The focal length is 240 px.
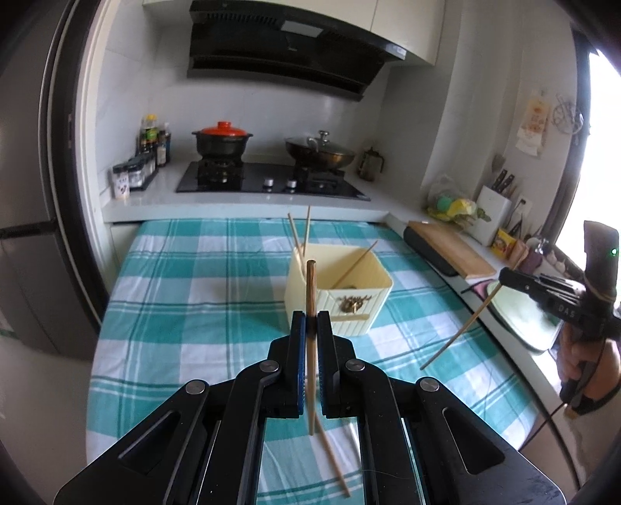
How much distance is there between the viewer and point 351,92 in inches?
40.09

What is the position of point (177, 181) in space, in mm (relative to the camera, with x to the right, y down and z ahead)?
(-496, -288, 782)

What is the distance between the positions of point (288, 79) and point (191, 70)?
0.462m

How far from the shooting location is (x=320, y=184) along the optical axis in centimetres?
98.5

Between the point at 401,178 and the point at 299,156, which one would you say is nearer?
the point at 299,156

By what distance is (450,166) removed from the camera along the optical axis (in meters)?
0.976

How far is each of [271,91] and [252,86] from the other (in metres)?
0.099

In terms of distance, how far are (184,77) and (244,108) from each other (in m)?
0.365

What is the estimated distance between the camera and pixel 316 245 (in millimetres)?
450

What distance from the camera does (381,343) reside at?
1.440 feet

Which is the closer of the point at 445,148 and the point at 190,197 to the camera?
the point at 190,197

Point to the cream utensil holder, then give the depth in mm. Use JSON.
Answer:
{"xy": [351, 300], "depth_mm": 370}

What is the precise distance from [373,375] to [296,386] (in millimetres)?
25

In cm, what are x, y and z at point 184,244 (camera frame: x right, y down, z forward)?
(-32.9, -3.5, 57.5)

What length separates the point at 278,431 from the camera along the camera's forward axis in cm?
26.8

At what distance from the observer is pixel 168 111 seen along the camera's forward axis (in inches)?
34.17

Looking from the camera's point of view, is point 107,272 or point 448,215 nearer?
point 107,272

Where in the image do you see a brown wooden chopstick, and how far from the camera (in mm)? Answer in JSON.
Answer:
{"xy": [311, 282], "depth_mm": 141}

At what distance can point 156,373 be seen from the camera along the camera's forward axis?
0.286m
